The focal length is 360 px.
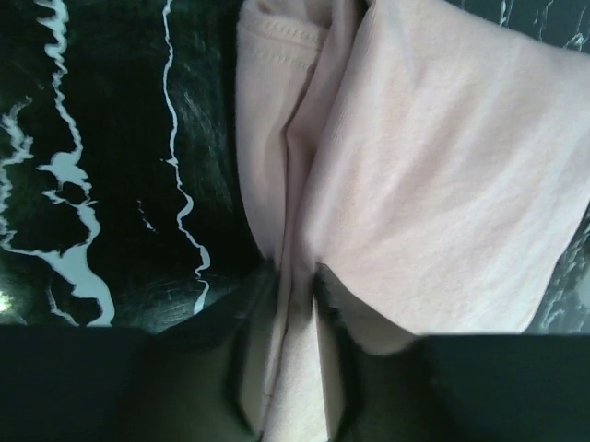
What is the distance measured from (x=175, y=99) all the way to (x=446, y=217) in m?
0.127

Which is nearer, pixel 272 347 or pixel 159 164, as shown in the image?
pixel 159 164

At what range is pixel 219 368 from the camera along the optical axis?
50 millimetres

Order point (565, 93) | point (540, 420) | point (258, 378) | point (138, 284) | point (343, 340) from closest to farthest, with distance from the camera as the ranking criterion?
point (540, 420) < point (343, 340) < point (258, 378) < point (138, 284) < point (565, 93)

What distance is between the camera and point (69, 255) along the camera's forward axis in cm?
10.8

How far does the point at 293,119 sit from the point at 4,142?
8.1cm

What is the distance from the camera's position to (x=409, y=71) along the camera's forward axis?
13.2cm

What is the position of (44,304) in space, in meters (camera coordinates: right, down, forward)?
(-0.078, 0.025, 0.110)

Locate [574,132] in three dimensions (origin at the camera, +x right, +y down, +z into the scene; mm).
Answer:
(152, -51, 194)

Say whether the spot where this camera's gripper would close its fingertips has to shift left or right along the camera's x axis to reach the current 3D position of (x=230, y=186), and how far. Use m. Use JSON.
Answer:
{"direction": "left", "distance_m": 0.022}

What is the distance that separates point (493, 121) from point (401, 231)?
67mm

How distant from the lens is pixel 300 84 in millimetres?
120

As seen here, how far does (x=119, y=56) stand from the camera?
9.6cm

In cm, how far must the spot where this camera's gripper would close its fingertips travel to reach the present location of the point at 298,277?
1.6

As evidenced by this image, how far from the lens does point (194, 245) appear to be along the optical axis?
5.13 inches

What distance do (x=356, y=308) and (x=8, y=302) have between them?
0.101 metres

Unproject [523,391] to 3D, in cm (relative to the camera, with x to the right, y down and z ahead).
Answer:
(2.0, 1.5, 3.1)

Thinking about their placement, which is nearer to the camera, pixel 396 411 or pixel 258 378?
pixel 396 411

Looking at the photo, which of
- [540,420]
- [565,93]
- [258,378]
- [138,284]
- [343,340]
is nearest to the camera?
[540,420]

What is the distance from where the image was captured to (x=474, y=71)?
147mm

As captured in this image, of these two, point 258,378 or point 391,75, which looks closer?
point 258,378

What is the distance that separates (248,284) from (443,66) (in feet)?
0.368

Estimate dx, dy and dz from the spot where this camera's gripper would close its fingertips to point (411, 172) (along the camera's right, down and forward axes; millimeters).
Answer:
(50, -41, 0)

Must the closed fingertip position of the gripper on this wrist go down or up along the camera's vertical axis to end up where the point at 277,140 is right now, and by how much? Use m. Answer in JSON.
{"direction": "up", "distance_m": 0.048}

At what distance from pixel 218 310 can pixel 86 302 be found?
2.17 inches

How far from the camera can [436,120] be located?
147 millimetres

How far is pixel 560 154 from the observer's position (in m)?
0.195
